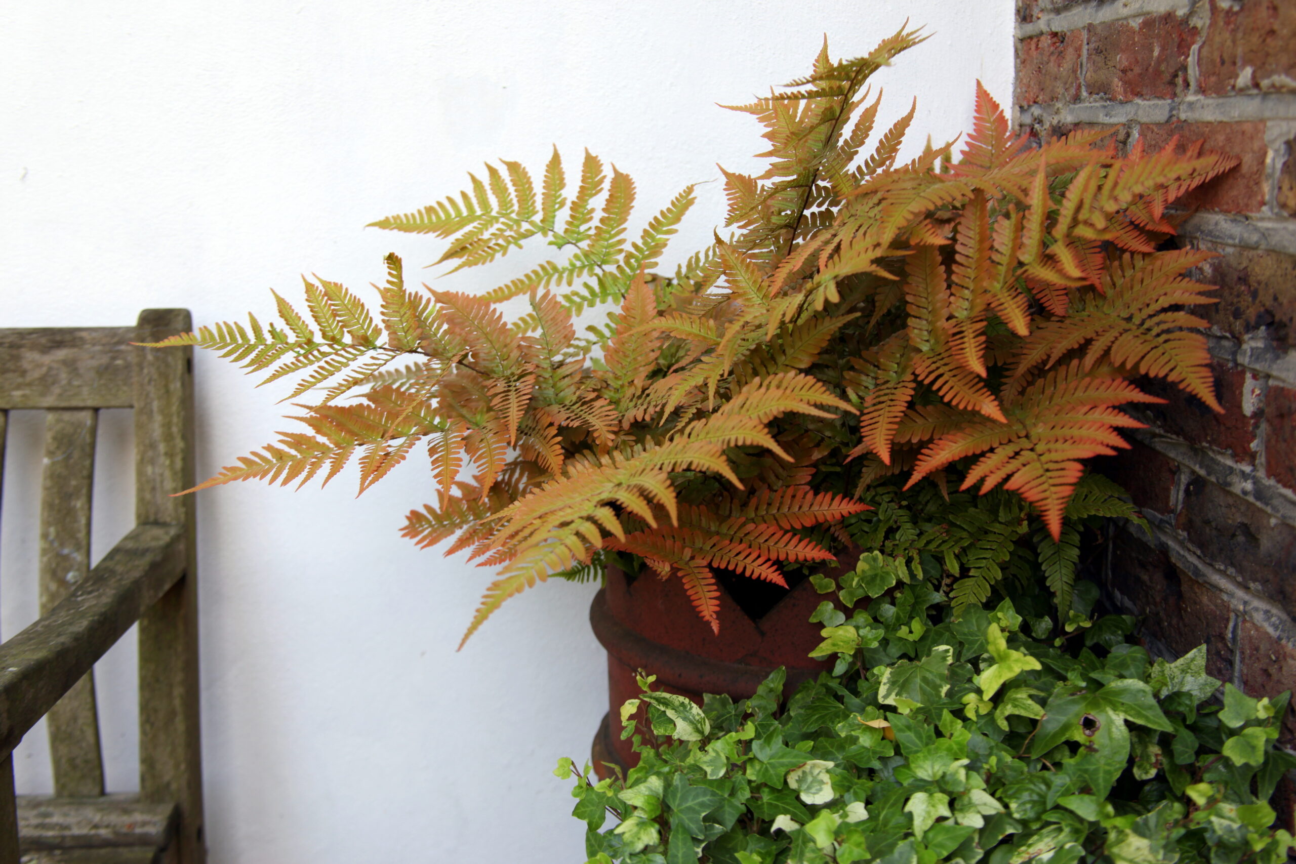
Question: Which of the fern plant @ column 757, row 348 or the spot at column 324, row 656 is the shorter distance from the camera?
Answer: The fern plant @ column 757, row 348.

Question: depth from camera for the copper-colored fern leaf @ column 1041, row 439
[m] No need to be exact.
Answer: 0.83 m.

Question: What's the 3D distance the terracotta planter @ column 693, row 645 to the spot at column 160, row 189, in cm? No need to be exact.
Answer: 88 cm.

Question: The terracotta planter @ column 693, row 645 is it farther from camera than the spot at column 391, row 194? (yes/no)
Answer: No.

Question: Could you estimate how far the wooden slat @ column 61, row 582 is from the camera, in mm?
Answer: 1319 mm.

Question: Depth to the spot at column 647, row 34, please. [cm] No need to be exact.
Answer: 129 cm.

